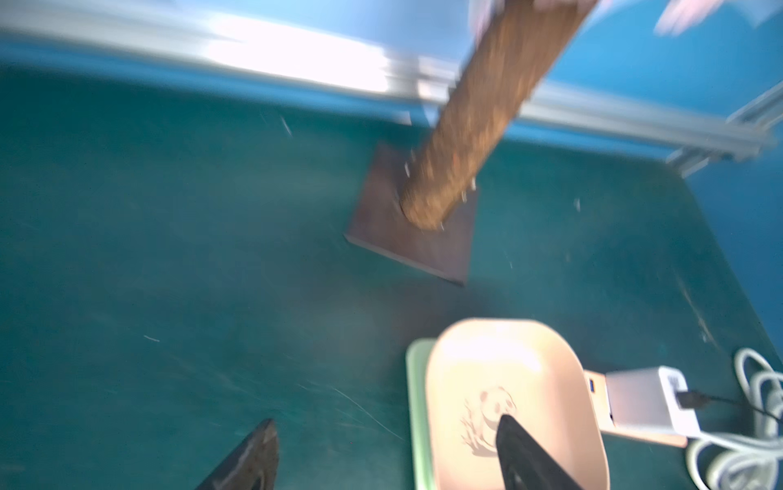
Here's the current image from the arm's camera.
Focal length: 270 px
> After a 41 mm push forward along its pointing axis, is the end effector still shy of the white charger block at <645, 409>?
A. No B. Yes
B. Yes
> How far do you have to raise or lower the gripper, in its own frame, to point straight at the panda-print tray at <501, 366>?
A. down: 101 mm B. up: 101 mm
A. down: 101 mm
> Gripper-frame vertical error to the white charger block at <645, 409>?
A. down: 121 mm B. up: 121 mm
A. down: 121 mm
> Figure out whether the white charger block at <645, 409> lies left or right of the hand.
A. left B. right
B. right
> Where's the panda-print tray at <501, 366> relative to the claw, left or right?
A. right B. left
A. right
